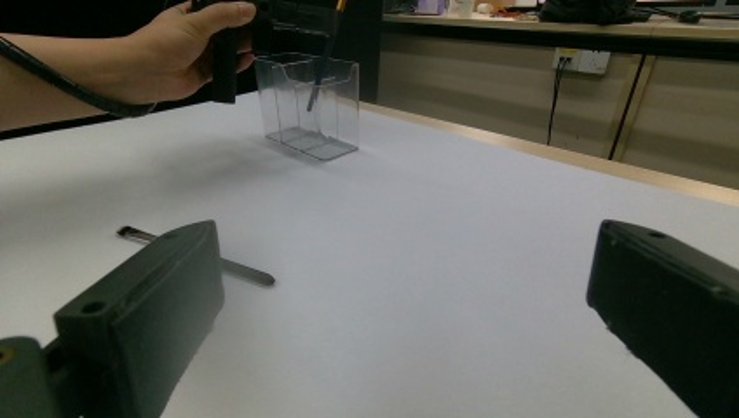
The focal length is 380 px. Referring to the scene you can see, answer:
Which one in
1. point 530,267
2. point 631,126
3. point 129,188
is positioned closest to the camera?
point 530,267

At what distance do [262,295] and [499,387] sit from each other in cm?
15.2

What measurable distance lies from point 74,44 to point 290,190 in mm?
209

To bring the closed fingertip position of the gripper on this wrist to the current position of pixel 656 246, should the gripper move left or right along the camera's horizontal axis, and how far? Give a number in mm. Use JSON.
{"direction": "right", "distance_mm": 47}

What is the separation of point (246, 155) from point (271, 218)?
15.1cm

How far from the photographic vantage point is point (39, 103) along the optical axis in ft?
0.966

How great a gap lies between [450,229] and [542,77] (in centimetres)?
130.7

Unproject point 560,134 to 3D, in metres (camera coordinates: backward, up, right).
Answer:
(-1.440, 0.286, 0.734)

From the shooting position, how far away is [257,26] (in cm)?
36.3

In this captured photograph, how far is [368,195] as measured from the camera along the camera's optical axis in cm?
36.5

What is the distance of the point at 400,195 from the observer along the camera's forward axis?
1.198 feet

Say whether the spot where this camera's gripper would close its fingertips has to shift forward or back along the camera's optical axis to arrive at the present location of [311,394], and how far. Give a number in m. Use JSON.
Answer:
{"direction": "forward", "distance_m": 0.077}

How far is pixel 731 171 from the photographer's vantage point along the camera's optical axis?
1.179m

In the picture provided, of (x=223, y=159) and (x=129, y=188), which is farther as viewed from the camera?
(x=223, y=159)

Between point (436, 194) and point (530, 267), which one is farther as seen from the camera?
point (436, 194)

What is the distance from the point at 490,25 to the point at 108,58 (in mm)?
1372

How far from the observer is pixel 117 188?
0.376 metres

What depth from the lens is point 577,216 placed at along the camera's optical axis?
12.94 inches

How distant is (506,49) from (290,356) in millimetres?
1501

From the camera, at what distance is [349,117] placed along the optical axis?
1.425 ft

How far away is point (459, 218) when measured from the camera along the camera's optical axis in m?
0.329

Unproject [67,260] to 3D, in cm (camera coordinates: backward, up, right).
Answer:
(-28.0, -3.8, -22.5)

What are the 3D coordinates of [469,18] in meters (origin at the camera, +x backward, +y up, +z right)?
(-1.454, 0.740, 0.392)

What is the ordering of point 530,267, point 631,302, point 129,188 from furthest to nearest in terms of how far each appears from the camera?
point 129,188 → point 530,267 → point 631,302

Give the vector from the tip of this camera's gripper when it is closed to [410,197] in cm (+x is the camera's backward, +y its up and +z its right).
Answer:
(-25.0, 2.0, 3.1)

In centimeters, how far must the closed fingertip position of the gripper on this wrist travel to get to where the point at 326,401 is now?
11.8

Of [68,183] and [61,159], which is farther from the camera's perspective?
[61,159]
